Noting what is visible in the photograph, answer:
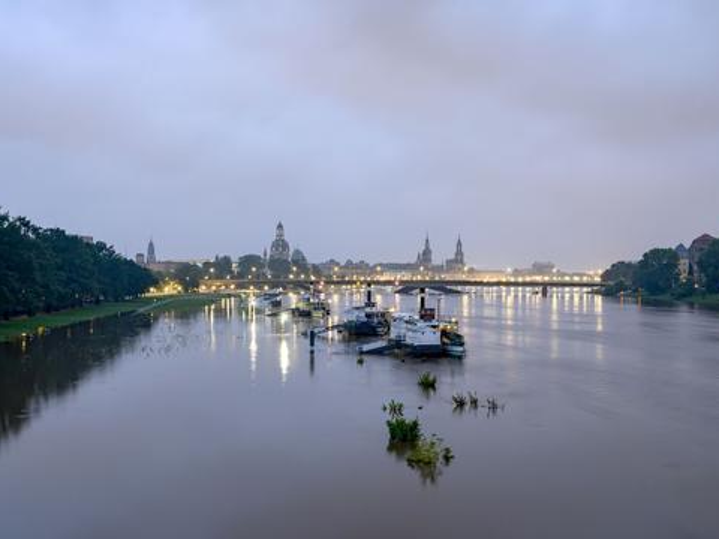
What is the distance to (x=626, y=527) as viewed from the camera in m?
26.7

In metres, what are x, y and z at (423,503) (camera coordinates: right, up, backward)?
(2.48, -9.09, -29.52)

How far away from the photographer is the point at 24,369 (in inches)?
2520

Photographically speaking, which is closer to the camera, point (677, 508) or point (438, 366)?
point (677, 508)

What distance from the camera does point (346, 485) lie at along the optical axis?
31932 millimetres

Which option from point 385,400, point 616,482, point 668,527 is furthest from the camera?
point 385,400

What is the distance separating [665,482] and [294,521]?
16.1 metres

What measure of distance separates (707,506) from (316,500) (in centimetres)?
1509

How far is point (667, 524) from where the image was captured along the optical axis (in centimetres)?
2691

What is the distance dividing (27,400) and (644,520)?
39131 mm

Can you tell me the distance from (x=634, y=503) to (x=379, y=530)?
33.9 ft

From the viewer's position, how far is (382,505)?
29.3 meters

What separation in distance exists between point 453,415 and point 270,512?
68.2 feet

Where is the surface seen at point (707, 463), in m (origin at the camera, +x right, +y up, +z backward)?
(16.47, -9.18, -35.65)

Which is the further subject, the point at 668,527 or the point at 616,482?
the point at 616,482

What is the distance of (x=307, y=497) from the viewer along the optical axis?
1195 inches

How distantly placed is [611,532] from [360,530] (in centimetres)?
876

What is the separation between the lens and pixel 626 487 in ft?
104

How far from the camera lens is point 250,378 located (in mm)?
64214

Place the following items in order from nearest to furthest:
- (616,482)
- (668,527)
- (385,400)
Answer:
(668,527) < (616,482) < (385,400)

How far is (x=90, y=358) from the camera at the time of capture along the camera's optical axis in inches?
2938

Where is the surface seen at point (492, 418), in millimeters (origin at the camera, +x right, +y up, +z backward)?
(8088, -9084, -46292)

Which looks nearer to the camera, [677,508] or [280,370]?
[677,508]
